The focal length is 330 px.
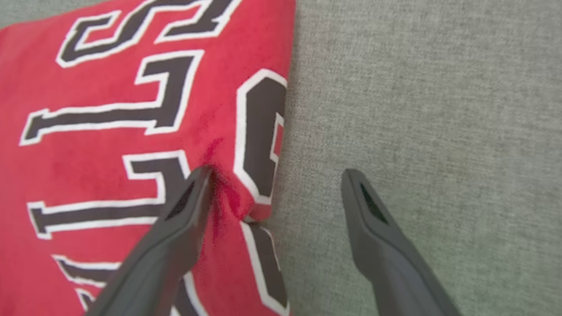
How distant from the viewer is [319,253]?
0.397 ft

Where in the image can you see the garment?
[75, 157]

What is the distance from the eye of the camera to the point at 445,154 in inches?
4.35

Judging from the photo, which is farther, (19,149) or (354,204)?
(19,149)

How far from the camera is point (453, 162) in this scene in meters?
0.109

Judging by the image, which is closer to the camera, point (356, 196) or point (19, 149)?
point (356, 196)

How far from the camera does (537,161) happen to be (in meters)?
0.103

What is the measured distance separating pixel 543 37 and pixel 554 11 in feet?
0.035

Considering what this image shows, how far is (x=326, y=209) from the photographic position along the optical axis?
0.122 metres

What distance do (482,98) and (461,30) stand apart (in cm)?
2.6

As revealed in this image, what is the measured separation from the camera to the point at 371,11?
0.122 meters

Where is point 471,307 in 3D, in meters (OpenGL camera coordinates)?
(0.059, -0.046, -0.104)

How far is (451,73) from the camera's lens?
11.2 centimetres

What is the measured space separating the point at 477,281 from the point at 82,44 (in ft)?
0.573

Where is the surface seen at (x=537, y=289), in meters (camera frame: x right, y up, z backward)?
(0.078, -0.040, -0.100)

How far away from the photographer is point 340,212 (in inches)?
4.72
